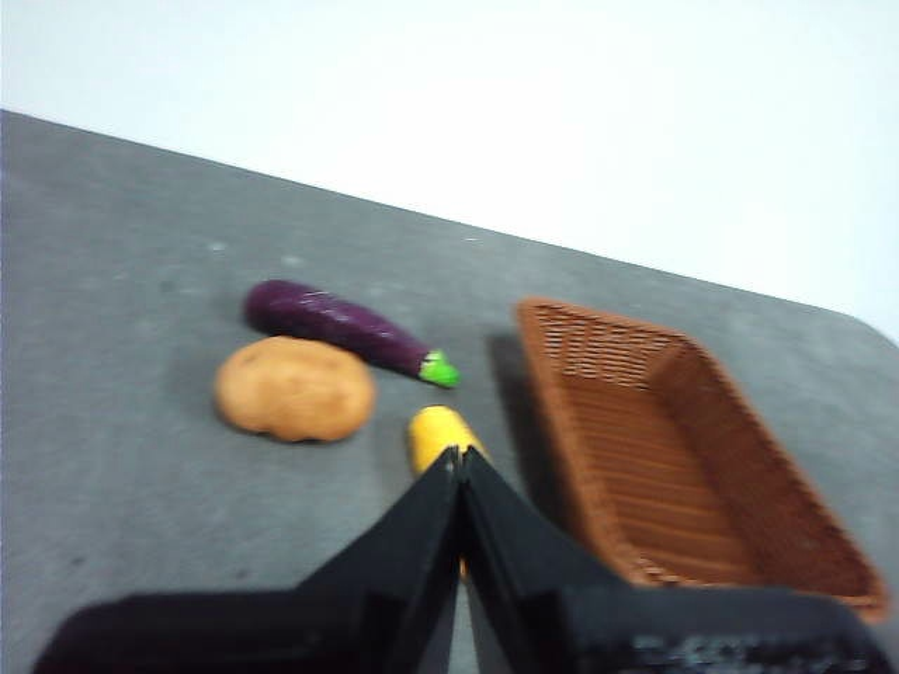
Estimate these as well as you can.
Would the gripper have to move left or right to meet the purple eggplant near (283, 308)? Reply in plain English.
To line up with the purple eggplant, the gripper must shift left.

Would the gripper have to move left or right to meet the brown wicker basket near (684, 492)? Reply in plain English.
To line up with the brown wicker basket, the gripper must shift right.

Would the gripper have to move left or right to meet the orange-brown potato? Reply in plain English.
To line up with the orange-brown potato, the gripper must shift left.

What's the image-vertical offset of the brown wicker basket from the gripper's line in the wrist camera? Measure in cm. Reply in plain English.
In the wrist camera image, the vertical offset of the brown wicker basket from the gripper's pointing line is 20.9 cm down.

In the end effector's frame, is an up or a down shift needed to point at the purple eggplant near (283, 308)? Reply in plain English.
In the end effector's frame, the vertical direction toward the purple eggplant near (283, 308) is down.

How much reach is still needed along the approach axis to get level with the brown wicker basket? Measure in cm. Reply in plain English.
In the gripper's forward direction, the gap from the tips to the brown wicker basket measures 30.1 cm.

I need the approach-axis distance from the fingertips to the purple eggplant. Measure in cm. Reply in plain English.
The approach depth from the fingertips to the purple eggplant is about 33.1 cm.

